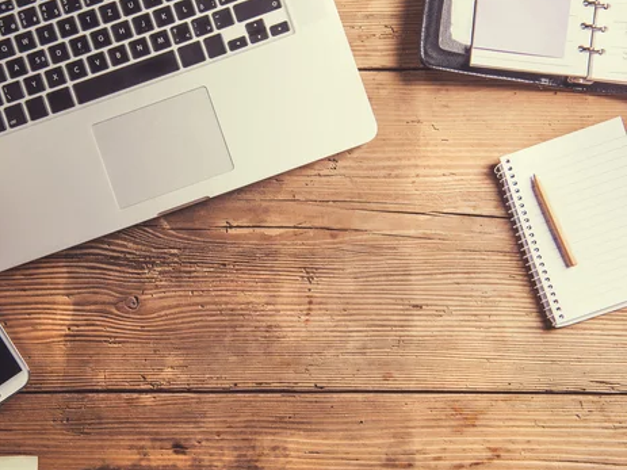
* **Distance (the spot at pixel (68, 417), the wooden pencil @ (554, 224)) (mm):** 464
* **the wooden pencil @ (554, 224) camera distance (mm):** 870
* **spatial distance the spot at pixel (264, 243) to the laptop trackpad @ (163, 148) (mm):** 128
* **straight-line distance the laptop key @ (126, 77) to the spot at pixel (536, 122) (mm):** 373
